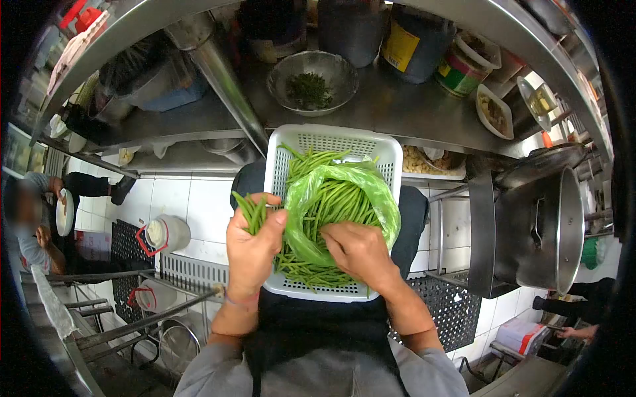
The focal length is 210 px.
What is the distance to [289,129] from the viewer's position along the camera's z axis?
15.43 inches

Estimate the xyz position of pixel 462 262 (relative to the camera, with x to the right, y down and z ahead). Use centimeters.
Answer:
(72.0, 34.6, 75.9)

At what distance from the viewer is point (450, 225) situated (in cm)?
82.3

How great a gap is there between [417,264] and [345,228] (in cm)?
71.3

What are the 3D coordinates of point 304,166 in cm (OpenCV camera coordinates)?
(-2.4, -5.4, 44.5)

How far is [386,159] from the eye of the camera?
424 mm

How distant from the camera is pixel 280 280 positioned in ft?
1.367

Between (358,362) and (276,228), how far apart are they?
0.233 meters

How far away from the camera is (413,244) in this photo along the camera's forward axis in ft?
1.308

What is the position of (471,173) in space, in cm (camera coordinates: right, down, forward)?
(58.5, -6.6, 60.0)

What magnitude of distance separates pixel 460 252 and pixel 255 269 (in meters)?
0.980

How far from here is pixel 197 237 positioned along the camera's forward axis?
2.813ft

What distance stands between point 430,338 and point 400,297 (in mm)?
140

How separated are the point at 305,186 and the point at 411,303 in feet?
0.968

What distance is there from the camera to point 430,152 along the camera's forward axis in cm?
55.2

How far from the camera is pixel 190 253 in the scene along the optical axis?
2.704 feet

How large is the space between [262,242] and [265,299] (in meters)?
0.233

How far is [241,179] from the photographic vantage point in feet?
1.441
